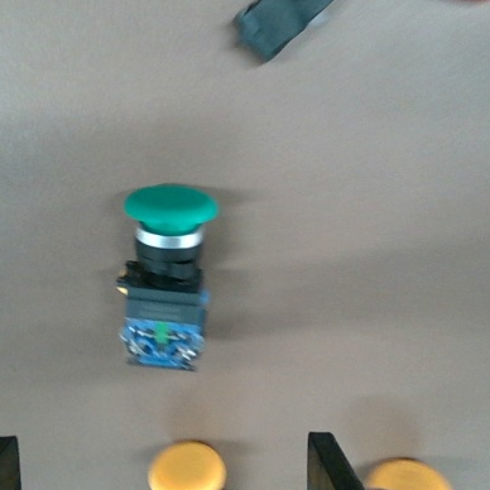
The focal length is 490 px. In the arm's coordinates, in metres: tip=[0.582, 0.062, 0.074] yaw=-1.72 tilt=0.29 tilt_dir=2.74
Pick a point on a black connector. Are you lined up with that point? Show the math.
Black connector: pixel (284, 11)
Where the gripper would land: (183, 350)
Error right in the image ≈ 0.040 m
Error up in the image ≈ 0.137 m
Image right, in the arm's axes = (cos(yaw), sin(yaw)) = (cos(-1.72), sin(-1.72)) = (-0.149, -0.989)
Image up, in the arm's axes = (-sin(yaw), cos(yaw)) = (0.989, -0.149)
Move = error right × image right + error up × image up = 0.040 × (-0.149, -0.989) + 0.137 × (0.989, -0.149) = (0.130, -0.060) m
New position = tip + move = (0.582, 0.062) + (0.130, -0.060) = (0.712, 0.002) m
Length of the move = √(0.130² + (-0.060)²) = 0.143 m
Lined up (within 0.02 m)? 0.143 ≥ 0.02, so no
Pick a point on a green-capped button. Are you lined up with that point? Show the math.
Green-capped button: pixel (169, 210)
Where the gripper would land: (183, 350)
Error right in the image ≈ -0.005 m
Error up in the image ≈ 0.064 m
Image right, in the arm's axes = (cos(yaw), sin(yaw)) = (cos(-1.72), sin(-1.72)) = (-0.149, -0.989)
Image up, in the arm's axes = (-sin(yaw), cos(yaw)) = (0.989, -0.149)
Move = error right × image right + error up × image up = -0.005 × (-0.149, -0.989) + 0.064 × (0.989, -0.149) = (0.064, -0.005) m
New position = tip + move = (0.582, 0.062) + (0.064, -0.005) = (0.646, 0.057) m
Length of the move = √(0.064² + (-0.005)²) = 0.064 m
Lined up (within 0.02 m)? 0.064 ≥ 0.02, so no
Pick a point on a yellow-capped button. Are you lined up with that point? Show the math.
Yellow-capped button: pixel (188, 472)
Where the gripper would land: (183, 350)
Error right in the image ≈ 0.000 m
Error up in the image ≈ -0.077 m
Image right, in the arm's axes = (cos(yaw), sin(yaw)) = (cos(-1.72), sin(-1.72)) = (-0.149, -0.989)
Image up, in the arm's axes = (-sin(yaw), cos(yaw)) = (0.989, -0.149)
Move = error right × image right + error up × image up = 0.000 × (-0.149, -0.989) + (-0.077) × (0.989, -0.149) = (-0.076, 0.011) m
New position = tip + move = (0.582, 0.062) + (-0.076, 0.011) = (0.506, 0.073) m
Length of the move = √((-0.076)² + 0.011²) = 0.077 m
Lined up (within 0.02 m)? 0.077 ≥ 0.02, so no
